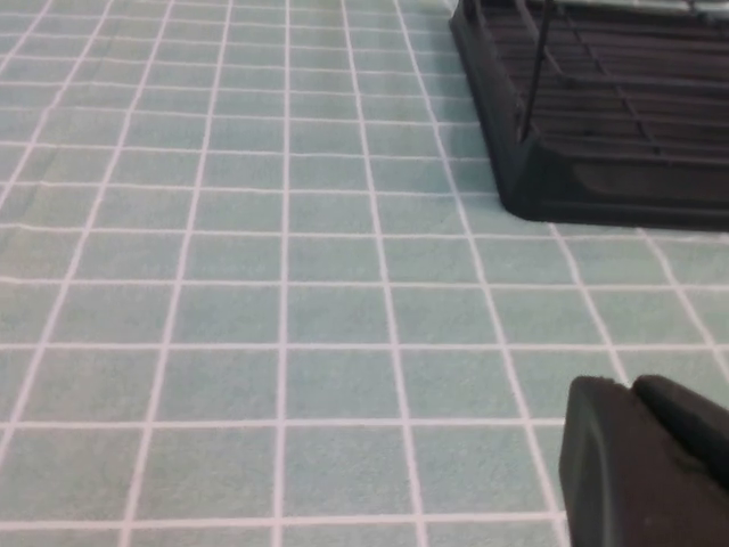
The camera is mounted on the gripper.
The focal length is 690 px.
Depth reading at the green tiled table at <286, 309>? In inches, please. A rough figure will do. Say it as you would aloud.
fifteen inches
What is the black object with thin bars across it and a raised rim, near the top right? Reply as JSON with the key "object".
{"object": "black rack"}
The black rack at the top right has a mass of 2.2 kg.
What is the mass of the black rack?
The black rack has a mass of 2.2 kg.
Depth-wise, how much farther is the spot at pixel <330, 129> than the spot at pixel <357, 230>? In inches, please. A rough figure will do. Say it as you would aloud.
four inches
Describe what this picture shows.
A pale green surface marked with a grid of light pinkish lines has a black rack at its top right, and part of a dark gripper shows at the lower right.
